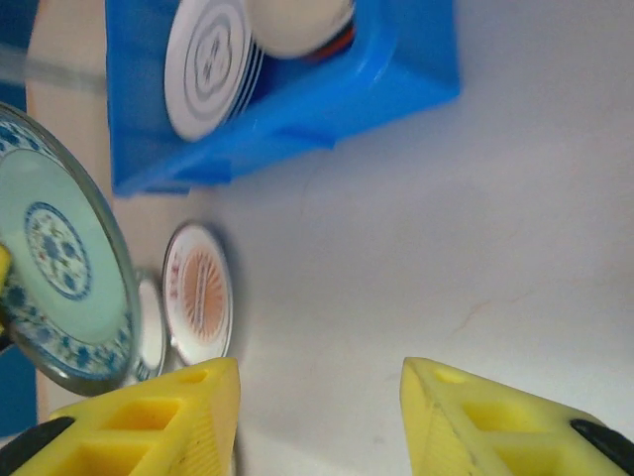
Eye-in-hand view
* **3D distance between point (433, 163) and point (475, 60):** 2.4 in
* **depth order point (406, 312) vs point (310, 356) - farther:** Point (310, 356)
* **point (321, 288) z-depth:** 12.4 in
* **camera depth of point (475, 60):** 8.6 in
